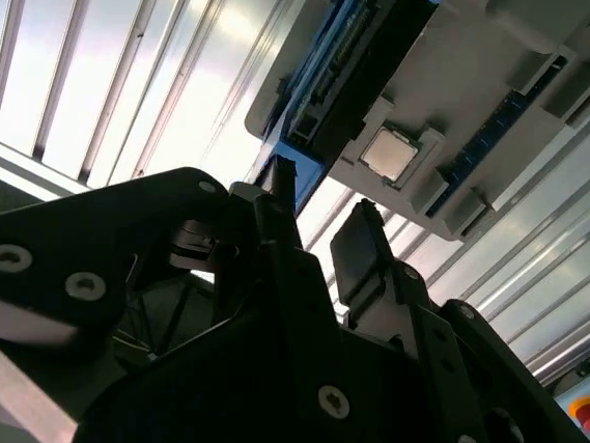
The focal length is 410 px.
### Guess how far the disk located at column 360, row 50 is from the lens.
14.6 centimetres from the camera.

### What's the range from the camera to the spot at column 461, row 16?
Roughly 26.9 centimetres.

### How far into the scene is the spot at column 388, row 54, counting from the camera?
Around 14.6 centimetres.

